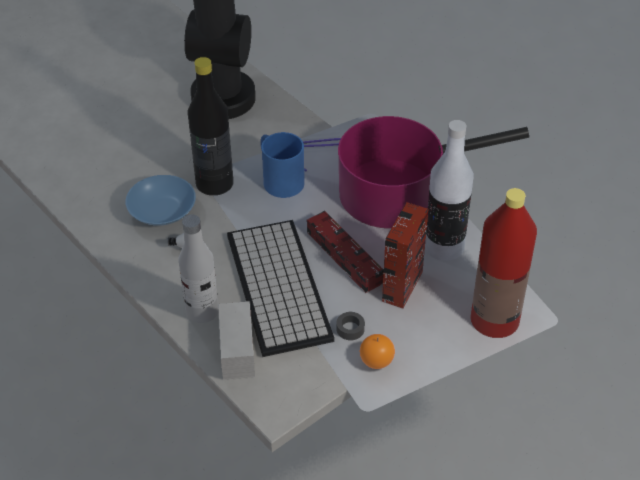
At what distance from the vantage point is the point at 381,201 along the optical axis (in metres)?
2.155

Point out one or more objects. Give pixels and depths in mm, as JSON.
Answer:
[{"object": "box", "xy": [404, 255], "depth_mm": 1969}, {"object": "bowl", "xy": [160, 199], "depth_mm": 2261}]

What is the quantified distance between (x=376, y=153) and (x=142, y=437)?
1011 mm

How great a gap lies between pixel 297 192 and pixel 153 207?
284 mm

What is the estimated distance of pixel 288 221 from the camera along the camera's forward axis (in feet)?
7.229

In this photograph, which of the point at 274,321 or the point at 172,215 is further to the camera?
the point at 172,215

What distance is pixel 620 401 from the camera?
2.912 m

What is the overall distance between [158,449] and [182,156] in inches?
33.02

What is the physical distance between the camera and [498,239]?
73.10 inches

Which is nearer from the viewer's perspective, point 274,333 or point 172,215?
point 274,333

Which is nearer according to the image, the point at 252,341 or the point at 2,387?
the point at 252,341

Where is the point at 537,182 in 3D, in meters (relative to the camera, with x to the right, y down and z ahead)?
(0.656, -0.173, 3.462)

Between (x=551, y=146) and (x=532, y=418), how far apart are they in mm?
1031

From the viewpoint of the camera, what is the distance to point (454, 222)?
81.76 inches

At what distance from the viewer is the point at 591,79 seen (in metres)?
3.797

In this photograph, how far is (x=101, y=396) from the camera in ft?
9.615

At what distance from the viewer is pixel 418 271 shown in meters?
2.093

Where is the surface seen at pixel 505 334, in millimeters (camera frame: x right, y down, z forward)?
(326, 166, 2019)
